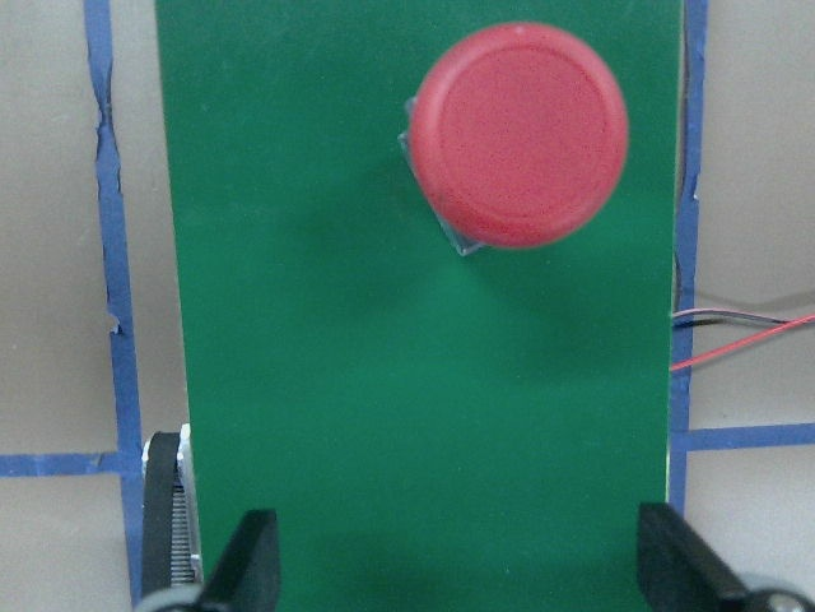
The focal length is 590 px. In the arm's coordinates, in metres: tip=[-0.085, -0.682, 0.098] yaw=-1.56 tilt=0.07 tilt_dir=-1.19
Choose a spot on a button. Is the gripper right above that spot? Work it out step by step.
Button: at (520, 135)
Where the gripper would land: (442, 481)
Error right in the image ≈ 0.012 m
Error up in the image ≈ 0.095 m
Image right, in the arm's axes = (cos(yaw), sin(yaw)) = (cos(-1.56), sin(-1.56)) = (0.011, -1.000)
Image up, in the arm's axes = (-sin(yaw), cos(yaw)) = (1.000, 0.011)
Move = error right × image right + error up × image up = 0.012 × (0.011, -1.000) + 0.095 × (1.000, 0.011) = (0.095, -0.011) m
New position = tip + move = (-0.085, -0.682) + (0.095, -0.011) = (0.010, -0.693) m
Length of the move = √(0.095² + (-0.011)²) = 0.096 m
Lined up (within 0.02 m)? 0.096 ≥ 0.02, so no
